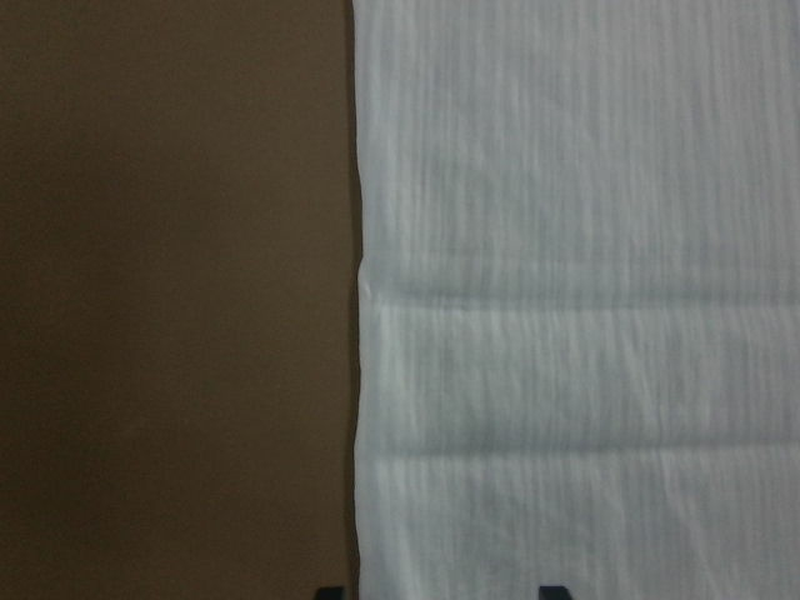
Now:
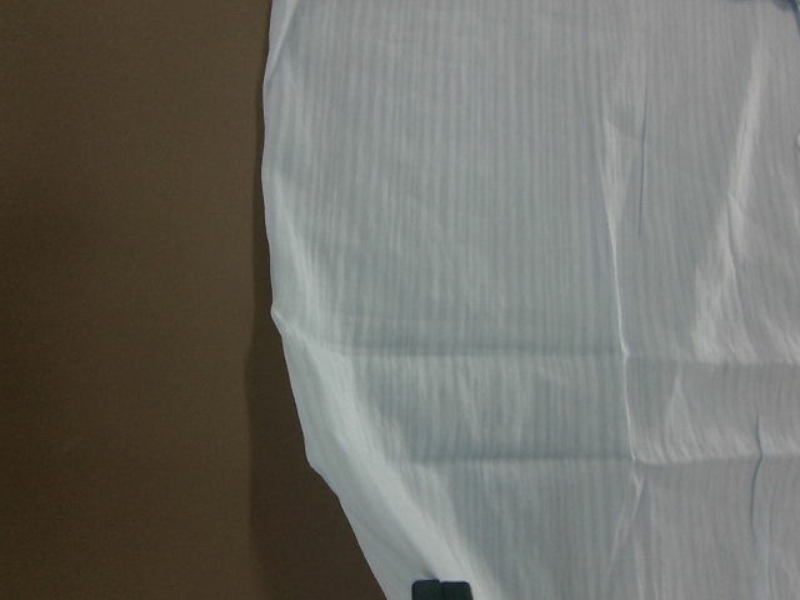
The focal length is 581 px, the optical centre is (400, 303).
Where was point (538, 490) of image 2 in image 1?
[731, 485]
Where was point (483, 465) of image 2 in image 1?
[657, 452]
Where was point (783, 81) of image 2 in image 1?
out of view
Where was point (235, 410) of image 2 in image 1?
[333, 381]
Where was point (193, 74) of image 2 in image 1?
out of view
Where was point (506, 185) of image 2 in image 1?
[676, 79]
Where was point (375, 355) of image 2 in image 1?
[510, 308]
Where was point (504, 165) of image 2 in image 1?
[672, 52]
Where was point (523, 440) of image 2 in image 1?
[710, 419]
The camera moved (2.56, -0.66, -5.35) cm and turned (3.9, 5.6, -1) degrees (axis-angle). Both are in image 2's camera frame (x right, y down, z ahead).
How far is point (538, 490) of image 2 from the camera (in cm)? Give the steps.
Match in image 1: (731, 485)
Lens distortion: small
Without the rotation = (731, 485) rotated by (-3.9, -5.6, 1) degrees = (663, 524)
Parallax in x = 663 - 538 = 125 px
Pixels from centre = 663 - 400 = 263 px
Depth = (focal length * move right - pixels from centre * move ahead) / parallax = (581 * 2.56 - 263 * (-5.35)) / 125 = (1487.36 - (-1407.05)) / 125 = 2894.41 / 125 = 23.2 cm
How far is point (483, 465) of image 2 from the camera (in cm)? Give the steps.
Match in image 1: (657, 452)
Lens distortion: small
Without the rotation = (657, 452) rotated by (-3.9, -5.6, 1) degrees = (593, 492)
Parallax in x = 593 - 483 = 110 px
Pixels from centre = 593 - 400 = 193 px
Depth = (focal length * move right - pixels from centre * move ahead) / parallax = (581 * 2.56 - 193 * (-5.35)) / 110 = (1487.36 - (-1032.55)) / 110 = 2519.91 / 110 = 22.9 cm
